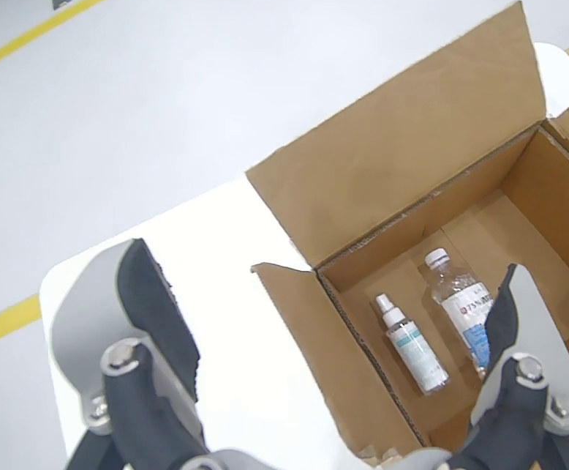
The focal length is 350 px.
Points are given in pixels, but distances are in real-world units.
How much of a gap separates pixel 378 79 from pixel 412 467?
1.46 meters

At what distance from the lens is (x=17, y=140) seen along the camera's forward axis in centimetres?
172.1

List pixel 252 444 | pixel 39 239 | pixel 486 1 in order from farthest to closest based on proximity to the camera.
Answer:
pixel 39 239
pixel 486 1
pixel 252 444

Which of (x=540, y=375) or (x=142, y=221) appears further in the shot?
(x=142, y=221)

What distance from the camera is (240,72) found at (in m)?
1.51

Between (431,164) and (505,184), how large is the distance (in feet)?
0.68

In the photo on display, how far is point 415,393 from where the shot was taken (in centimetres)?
43.1

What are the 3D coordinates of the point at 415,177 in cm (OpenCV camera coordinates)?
(13.2, -5.9, 34.2)

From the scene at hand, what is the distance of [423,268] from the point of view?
1.570 ft

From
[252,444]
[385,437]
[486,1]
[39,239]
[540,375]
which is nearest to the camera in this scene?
[540,375]

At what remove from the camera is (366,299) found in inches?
19.19

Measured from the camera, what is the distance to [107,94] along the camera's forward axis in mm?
1666

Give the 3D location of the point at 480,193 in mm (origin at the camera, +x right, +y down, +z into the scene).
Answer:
(272, -59, 454)

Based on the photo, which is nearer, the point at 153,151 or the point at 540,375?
the point at 540,375

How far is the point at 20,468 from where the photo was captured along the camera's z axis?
125.7 centimetres

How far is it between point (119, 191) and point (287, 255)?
1155mm

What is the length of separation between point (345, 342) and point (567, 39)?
61.20 inches

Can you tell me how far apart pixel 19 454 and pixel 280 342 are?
1370 mm

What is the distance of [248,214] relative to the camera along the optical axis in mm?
589

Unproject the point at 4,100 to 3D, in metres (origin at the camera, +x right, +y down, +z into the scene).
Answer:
(-1.364, -0.652, 1.834)

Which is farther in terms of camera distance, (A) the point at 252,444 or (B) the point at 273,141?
(B) the point at 273,141

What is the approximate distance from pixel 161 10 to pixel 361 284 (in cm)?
183.6

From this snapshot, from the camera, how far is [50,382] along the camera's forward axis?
133.7 cm
